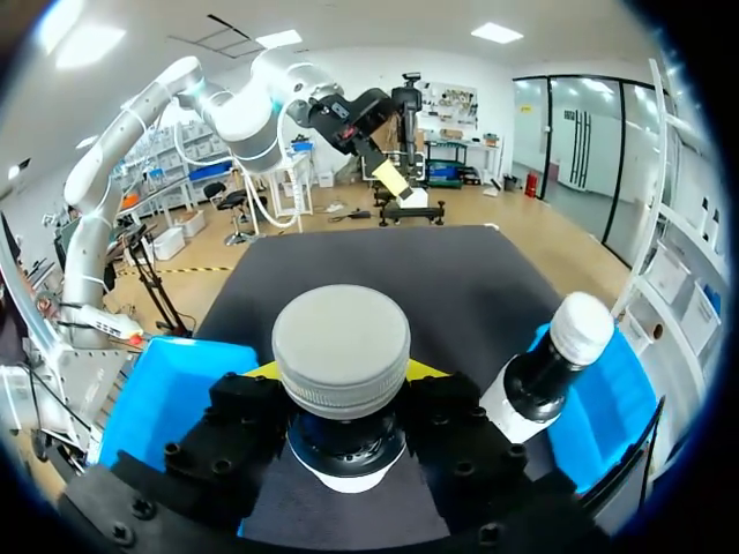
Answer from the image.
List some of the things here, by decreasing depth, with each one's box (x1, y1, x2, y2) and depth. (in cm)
- white storage bin: [318, 172, 334, 188]; 379.7 cm
- blue plastic bin: [188, 160, 233, 181]; 335.5 cm
- red fire extinguisher: [524, 173, 538, 197]; 313.4 cm
- white storage bin: [178, 210, 206, 238]; 248.6 cm
- white storage bin: [154, 226, 185, 261]; 210.0 cm
- black office chair: [203, 181, 226, 208]; 209.4 cm
- black workbench: [197, 226, 560, 549]; 38.7 cm

